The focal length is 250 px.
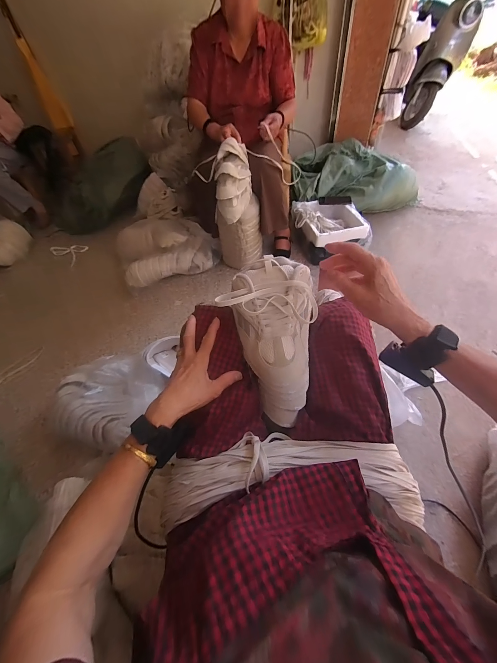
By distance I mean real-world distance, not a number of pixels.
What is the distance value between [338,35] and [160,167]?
1.118m

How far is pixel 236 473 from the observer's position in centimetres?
34.5

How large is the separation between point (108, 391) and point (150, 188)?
4.160 ft

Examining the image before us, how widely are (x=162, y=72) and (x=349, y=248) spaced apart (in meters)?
1.629

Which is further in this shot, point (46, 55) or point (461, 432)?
point (46, 55)

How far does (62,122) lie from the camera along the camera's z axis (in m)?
1.894

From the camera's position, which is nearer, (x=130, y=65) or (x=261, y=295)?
(x=261, y=295)

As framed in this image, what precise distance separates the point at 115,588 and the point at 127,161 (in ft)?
6.783

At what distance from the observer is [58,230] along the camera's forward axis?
1657 mm

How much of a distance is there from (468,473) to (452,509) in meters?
0.130

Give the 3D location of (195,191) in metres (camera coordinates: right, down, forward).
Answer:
(-0.235, -0.620, 1.120)

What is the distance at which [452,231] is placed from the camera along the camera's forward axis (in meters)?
1.416

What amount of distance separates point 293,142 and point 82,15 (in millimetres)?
1662

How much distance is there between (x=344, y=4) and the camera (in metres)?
1.185

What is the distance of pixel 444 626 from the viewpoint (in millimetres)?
177

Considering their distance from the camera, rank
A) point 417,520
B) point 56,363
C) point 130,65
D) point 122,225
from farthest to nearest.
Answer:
point 130,65
point 122,225
point 56,363
point 417,520

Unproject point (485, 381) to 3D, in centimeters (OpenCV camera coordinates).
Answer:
(25.6, 5.4, 27.4)

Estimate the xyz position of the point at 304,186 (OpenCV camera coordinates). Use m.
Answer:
(0.309, -0.799, 1.397)

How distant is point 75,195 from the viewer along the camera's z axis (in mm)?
1606

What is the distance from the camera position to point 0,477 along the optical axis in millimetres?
747

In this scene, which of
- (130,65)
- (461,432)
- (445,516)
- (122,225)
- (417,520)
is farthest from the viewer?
(130,65)

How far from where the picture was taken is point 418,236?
1.385m

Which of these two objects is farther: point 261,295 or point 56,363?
point 56,363
